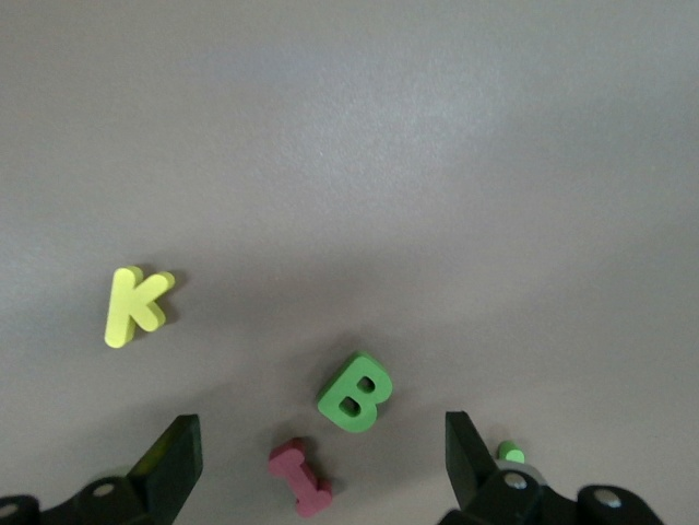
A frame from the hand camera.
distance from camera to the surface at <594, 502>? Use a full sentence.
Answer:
The z-distance from the camera to the surface at <594, 502> is 9.4 centimetres.
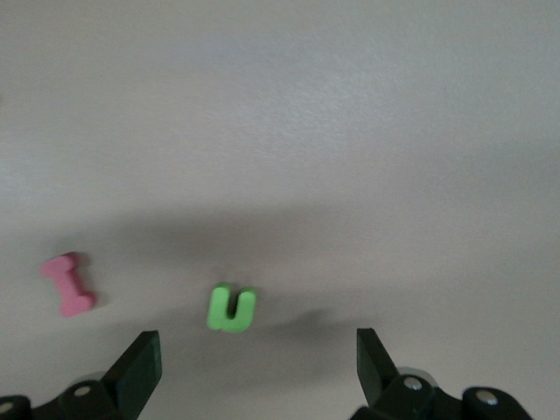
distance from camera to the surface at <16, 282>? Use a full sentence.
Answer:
The z-distance from the camera to the surface at <16, 282> is 16.4 centimetres.
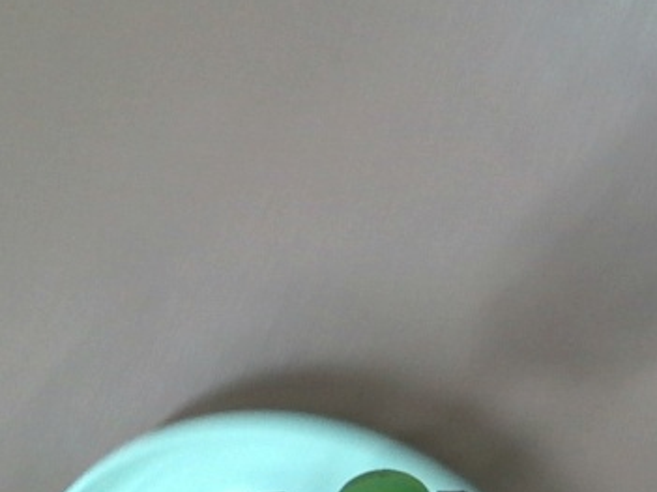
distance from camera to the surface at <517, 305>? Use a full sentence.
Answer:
The z-distance from the camera to the surface at <517, 305> is 21.1 centimetres.
